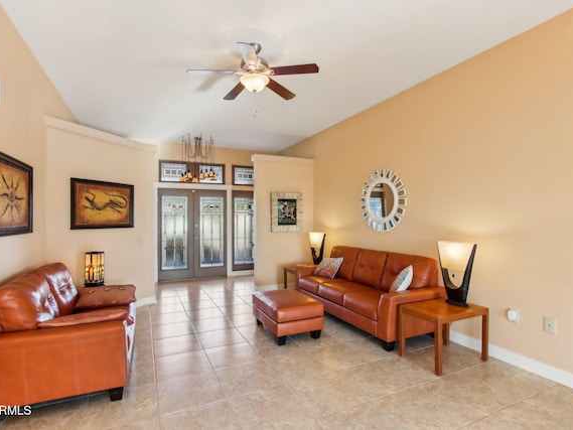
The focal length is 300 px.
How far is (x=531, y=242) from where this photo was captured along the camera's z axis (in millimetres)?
2952

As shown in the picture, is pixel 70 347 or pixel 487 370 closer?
pixel 70 347

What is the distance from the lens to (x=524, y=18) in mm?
2754

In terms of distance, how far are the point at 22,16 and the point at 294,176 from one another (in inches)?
186

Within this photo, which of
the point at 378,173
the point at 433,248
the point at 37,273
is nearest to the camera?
the point at 37,273

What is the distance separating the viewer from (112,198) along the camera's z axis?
4628 millimetres

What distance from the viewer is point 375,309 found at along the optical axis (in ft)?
11.3

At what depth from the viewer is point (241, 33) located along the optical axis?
2824 mm

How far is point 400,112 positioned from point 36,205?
486 cm

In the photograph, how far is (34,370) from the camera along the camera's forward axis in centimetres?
213

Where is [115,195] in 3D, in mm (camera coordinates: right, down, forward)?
(-2716, -305, 4672)

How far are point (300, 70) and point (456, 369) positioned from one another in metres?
3.30

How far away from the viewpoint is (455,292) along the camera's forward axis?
3219 mm

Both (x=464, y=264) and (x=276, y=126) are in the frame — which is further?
(x=276, y=126)

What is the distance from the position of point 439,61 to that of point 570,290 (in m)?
2.67

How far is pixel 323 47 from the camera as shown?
311 cm

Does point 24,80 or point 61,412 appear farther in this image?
point 24,80

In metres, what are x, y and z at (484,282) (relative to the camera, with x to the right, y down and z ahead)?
(2.19, 0.74, 3.33)

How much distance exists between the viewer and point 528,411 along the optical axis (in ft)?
7.62

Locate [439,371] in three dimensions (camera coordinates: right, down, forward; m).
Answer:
(1.44, 1.47, 2.84)

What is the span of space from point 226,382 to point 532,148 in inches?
144

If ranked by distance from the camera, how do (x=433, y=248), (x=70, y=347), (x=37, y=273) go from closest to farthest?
(x=70, y=347), (x=37, y=273), (x=433, y=248)

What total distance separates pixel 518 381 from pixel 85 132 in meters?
5.83
